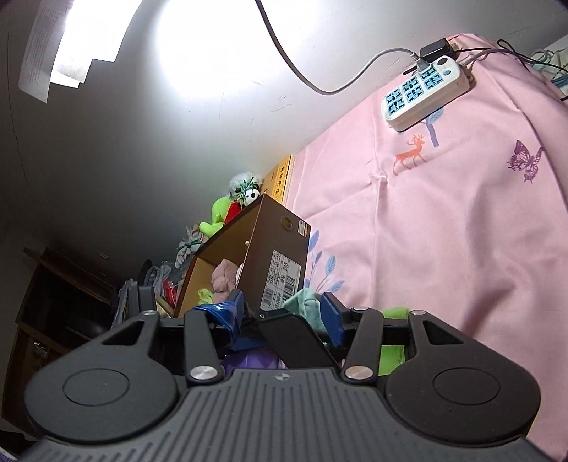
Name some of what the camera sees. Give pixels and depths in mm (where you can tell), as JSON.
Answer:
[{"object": "box", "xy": [274, 262], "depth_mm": 409}, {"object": "teal cloth", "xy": [305, 301], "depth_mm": 331}, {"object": "black phone holder", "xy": [298, 340], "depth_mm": 220}, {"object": "green plush", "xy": [393, 352]}]

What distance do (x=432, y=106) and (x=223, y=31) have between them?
0.47m

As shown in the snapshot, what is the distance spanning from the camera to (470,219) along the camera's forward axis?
22.1 centimetres

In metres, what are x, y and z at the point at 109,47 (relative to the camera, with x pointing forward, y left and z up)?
(0.336, 0.338, 0.357)

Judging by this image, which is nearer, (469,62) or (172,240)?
(469,62)

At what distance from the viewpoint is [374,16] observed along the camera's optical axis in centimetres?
39.0

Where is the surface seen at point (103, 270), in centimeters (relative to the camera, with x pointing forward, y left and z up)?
(195.0, 160.1, -35.4)

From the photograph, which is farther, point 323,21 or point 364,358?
point 323,21

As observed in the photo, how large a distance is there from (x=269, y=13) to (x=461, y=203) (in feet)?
1.72

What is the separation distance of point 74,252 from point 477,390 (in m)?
2.57

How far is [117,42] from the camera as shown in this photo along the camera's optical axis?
34.5 centimetres

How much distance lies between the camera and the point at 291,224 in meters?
0.47

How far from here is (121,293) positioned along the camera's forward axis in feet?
4.50

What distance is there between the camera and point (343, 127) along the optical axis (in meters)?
0.58

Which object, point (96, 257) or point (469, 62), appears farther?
point (96, 257)

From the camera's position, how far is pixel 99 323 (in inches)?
119.44

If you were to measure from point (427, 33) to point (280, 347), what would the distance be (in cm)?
63.5

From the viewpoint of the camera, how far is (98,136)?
771 millimetres
